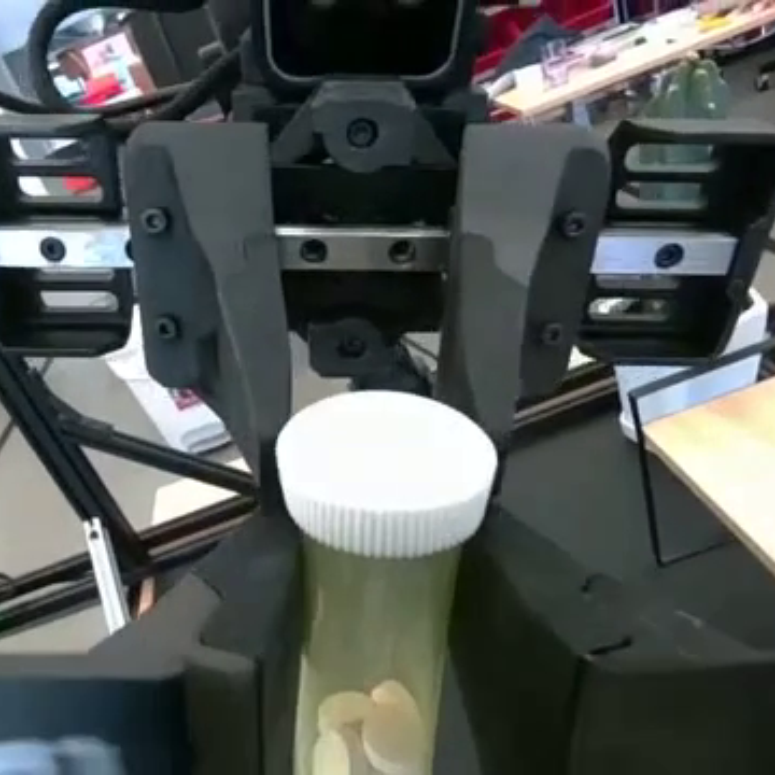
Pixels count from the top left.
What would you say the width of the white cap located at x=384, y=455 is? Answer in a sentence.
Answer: The white cap located at x=384, y=455 has a width of 2.7 cm.
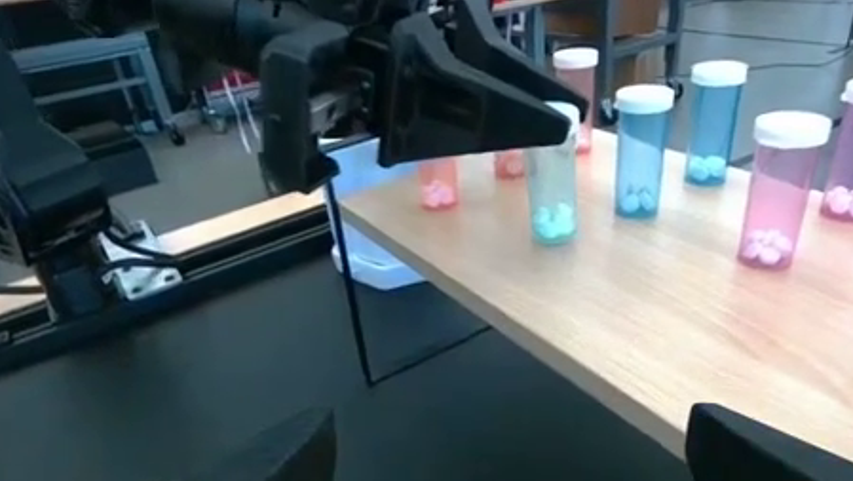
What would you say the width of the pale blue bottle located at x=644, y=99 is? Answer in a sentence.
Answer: The pale blue bottle located at x=644, y=99 has a width of 2.2 cm.
